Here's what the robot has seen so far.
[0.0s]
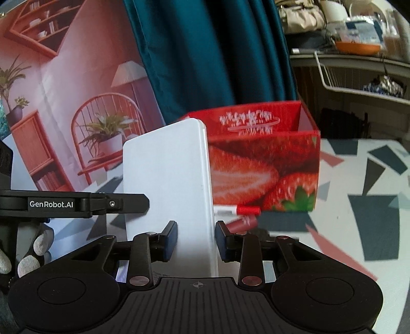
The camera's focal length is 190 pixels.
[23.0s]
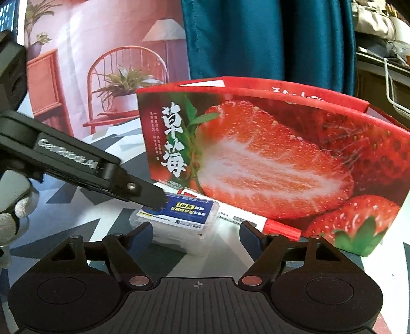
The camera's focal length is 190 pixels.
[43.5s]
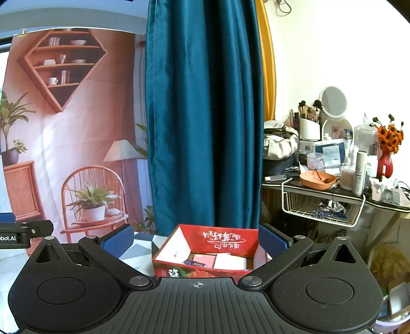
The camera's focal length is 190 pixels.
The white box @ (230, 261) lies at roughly 60.3 cm from the camera.
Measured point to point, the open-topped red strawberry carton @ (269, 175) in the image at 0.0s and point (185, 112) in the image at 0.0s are 43.8 cm apart.
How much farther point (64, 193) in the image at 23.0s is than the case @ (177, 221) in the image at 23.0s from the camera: 8.8 cm.
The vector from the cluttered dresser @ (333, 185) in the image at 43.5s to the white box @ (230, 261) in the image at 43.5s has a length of 48.5 cm.
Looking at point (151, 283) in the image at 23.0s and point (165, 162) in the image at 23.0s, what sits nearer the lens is point (151, 283) in the image at 23.0s.
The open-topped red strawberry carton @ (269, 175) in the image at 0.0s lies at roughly 25.6 cm from the camera.
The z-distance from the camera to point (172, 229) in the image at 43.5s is 82.5 cm.
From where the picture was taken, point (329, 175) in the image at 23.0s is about 12.4 cm away.
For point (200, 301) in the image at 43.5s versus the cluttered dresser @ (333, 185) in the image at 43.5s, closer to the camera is point (200, 301) in the image at 43.5s.
